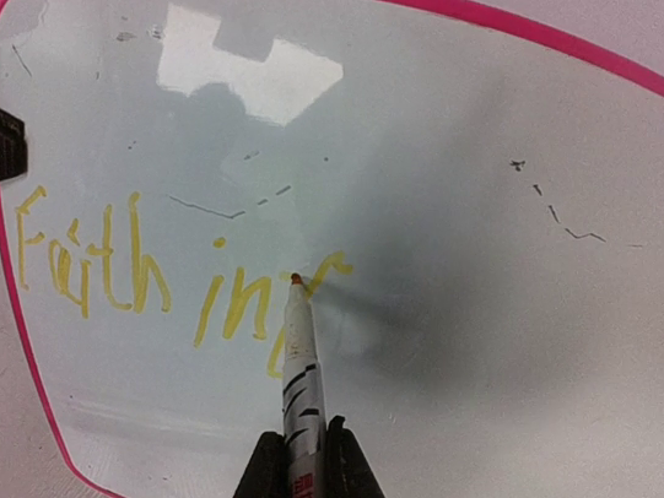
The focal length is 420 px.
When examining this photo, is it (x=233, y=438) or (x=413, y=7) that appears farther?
(x=233, y=438)

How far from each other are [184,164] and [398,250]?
0.069 m

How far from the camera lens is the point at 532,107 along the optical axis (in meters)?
0.102

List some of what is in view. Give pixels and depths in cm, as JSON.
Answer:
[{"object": "white marker", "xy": [303, 371], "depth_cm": 10.0}]

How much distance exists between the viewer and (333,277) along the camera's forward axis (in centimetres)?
13.1

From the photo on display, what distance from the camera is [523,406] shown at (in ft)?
0.493

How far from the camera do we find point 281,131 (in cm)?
11.2

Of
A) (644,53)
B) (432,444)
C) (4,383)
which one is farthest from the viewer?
(644,53)

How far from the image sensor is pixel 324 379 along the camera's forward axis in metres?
0.151

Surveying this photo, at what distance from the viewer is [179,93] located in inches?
4.30

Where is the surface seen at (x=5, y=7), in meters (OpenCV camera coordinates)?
(-0.110, -0.082, 0.097)

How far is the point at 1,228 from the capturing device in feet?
0.450

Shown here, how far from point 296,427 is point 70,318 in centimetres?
12.2

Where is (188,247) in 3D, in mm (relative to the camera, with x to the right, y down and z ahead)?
(-46, 0, 132)

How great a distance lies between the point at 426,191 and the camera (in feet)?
0.381

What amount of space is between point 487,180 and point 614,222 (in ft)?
0.154

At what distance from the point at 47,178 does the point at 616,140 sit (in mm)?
186

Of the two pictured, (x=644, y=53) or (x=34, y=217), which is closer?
(x=34, y=217)
